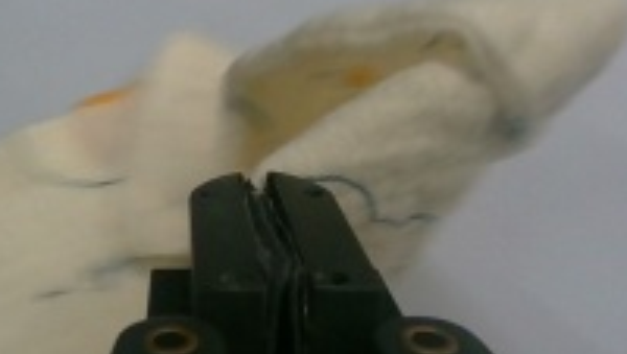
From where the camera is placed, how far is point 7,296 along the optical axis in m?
0.182

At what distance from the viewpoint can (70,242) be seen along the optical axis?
0.192 m

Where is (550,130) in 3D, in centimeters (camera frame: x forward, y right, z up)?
(23.5, 7.4, 1.5)

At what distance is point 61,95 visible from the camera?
0.706ft

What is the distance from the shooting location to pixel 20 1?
23.0 cm

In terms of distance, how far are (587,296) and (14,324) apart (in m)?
0.163

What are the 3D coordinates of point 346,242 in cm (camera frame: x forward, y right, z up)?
(9.0, 0.4, -0.9)

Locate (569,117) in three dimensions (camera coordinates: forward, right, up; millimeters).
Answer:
(238, 81, 19)

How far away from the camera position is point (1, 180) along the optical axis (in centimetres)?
19.8

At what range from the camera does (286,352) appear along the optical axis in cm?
8.3

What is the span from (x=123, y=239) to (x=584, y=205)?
0.458ft

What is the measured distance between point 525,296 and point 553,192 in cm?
3.6

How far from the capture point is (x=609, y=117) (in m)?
0.240

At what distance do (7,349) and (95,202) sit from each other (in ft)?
0.164

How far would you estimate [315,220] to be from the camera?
0.096 metres

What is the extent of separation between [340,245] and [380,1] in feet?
0.587

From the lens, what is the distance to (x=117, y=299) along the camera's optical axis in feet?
0.613

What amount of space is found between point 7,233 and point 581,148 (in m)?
0.180
